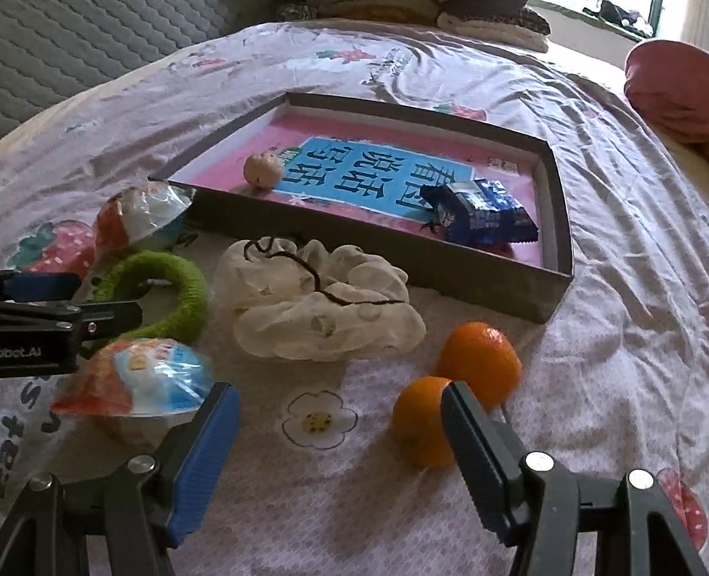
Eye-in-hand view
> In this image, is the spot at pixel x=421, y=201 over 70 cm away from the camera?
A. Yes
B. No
B
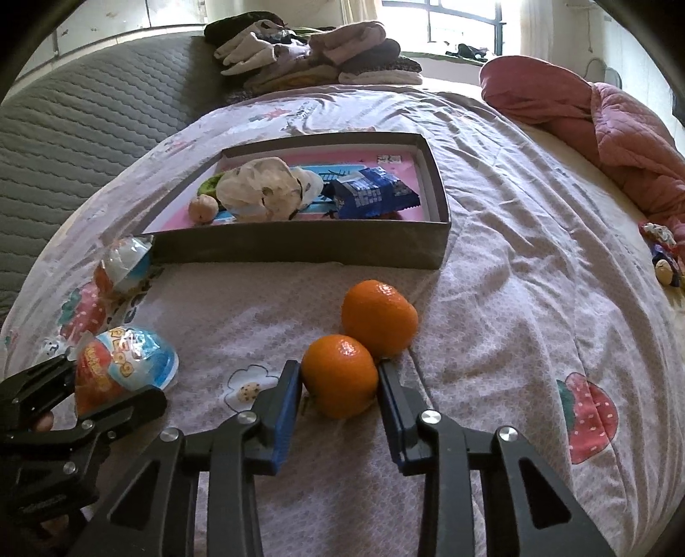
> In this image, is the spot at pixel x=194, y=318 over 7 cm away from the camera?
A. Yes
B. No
A
